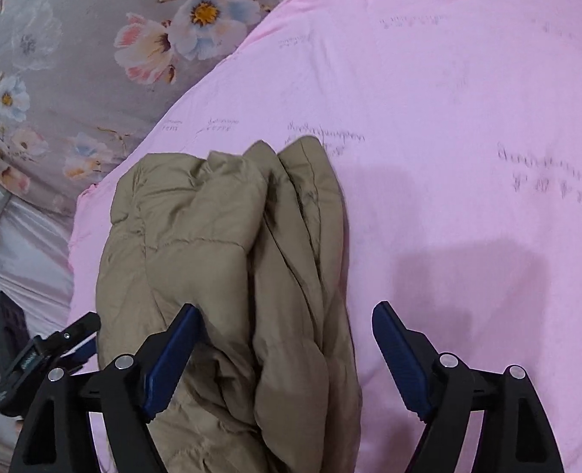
Comparing how far point <294, 382> and point <343, 83> are from the camera, the farther is point <343, 83>.
Point <225, 428> is at a depth of 9.8 centimeters.
Point <187, 71> lies at roughly 55.2 centimeters from the camera.
The estimated depth of point <232, 19> from the camera is 45.1 centimeters.
Measured in 3D, the distance from point <294, 382> to point <343, 83> is 27.3 centimeters.
Point <180, 31> lies at roughly 44.2 centimeters from the camera.
The range from the camera to point <235, 178> is 14.8 centimeters.
